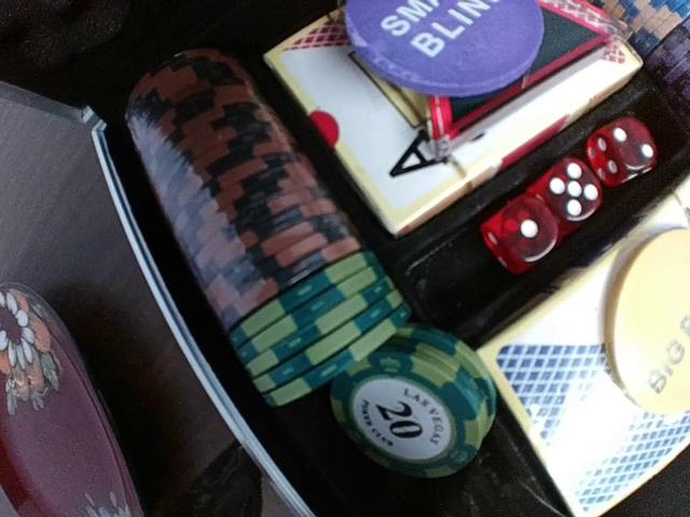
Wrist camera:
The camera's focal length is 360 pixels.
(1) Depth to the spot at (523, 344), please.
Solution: The spot at (523, 344) appears at a camera distance of 7.5 cm.
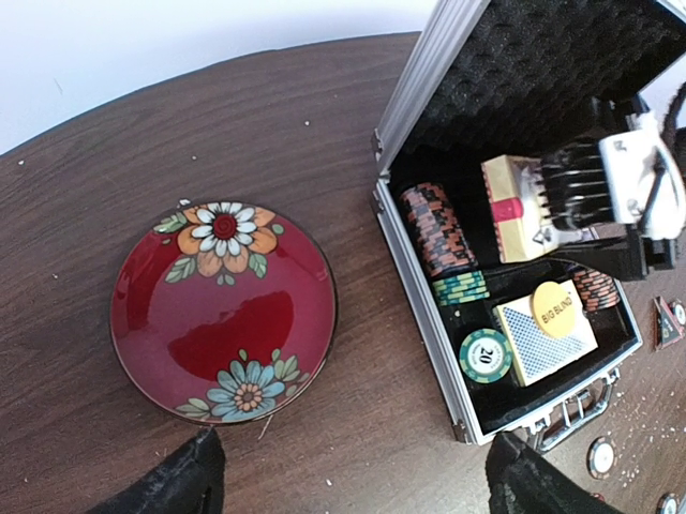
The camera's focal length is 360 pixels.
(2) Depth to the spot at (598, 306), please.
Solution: The spot at (598, 306) appears at a camera distance of 26.1 cm.
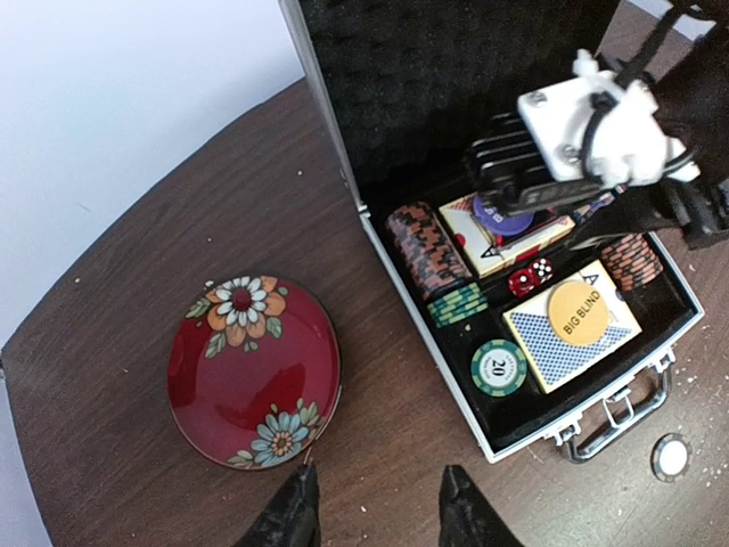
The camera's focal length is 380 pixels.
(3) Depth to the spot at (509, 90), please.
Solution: The spot at (509, 90) appears at a camera distance of 24.8 cm.
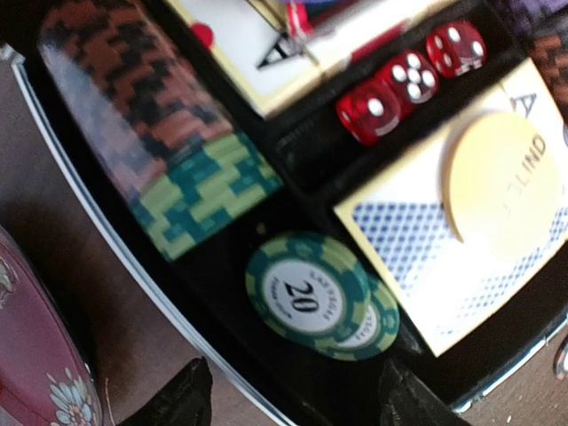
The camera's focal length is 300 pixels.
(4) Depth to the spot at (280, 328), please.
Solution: The spot at (280, 328) appears at a camera distance of 9.4 cm.
